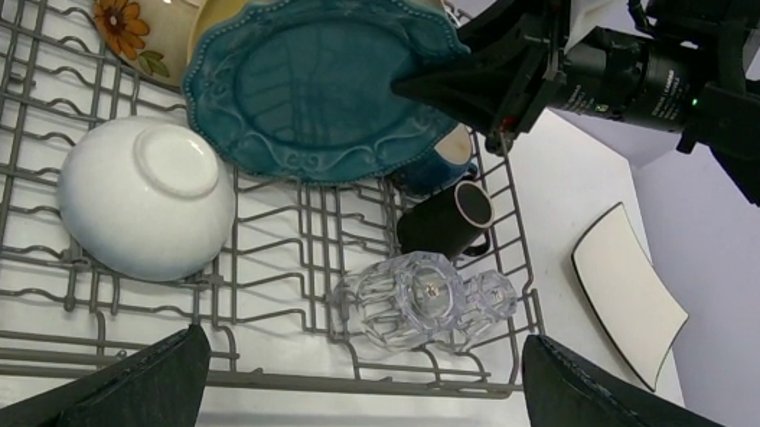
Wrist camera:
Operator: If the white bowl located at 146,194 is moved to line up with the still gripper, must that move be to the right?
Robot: yes
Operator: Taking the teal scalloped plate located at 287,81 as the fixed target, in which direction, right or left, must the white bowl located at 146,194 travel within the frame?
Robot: right
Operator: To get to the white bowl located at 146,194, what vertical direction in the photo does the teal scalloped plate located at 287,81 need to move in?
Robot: down
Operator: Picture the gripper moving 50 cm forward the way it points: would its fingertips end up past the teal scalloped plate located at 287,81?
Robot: yes
